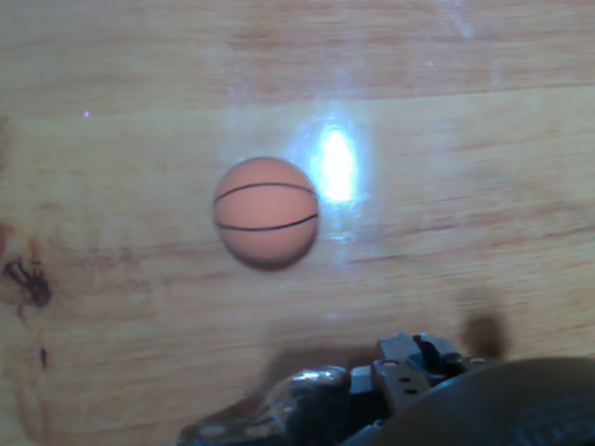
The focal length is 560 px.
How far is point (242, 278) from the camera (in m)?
0.346
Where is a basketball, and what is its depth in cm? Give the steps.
Location: (265, 206)
Opposite edges: (265, 157), (265, 262)
Apparent size = 262 - 157 = 105 px
Real size ≈ 5.6 cm
Distance from the camera = focal length · real size / apparent size = 560 · 5.6 / 105 = 29.9 cm
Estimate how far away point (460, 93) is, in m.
0.353
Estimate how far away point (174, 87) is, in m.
0.351
